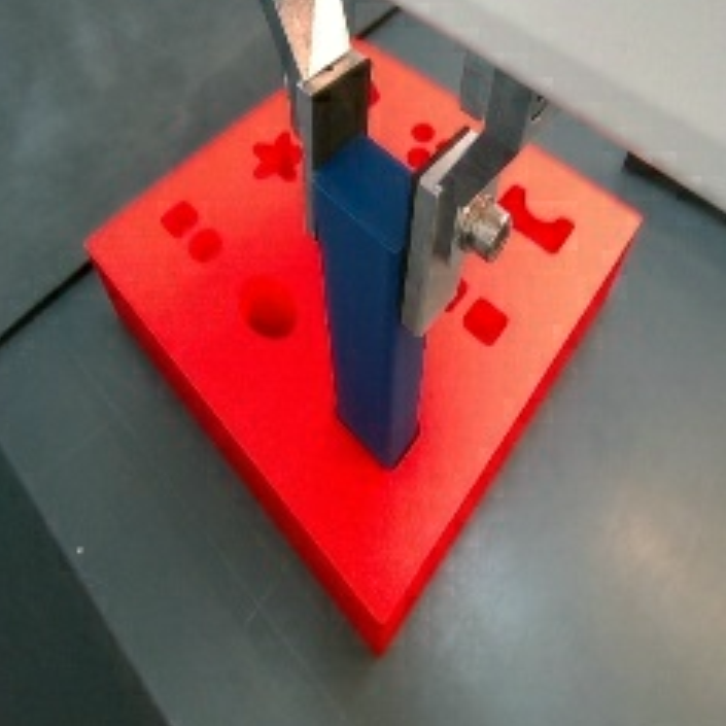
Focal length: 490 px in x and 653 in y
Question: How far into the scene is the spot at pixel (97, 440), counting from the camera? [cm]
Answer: 27.3

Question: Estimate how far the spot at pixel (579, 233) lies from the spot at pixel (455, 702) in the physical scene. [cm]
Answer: 19.7

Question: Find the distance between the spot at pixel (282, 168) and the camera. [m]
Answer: 0.319

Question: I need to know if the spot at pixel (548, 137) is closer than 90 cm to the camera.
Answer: Yes.

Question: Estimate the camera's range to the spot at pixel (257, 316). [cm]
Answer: 26.6

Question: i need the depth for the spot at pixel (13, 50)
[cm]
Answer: 29.7

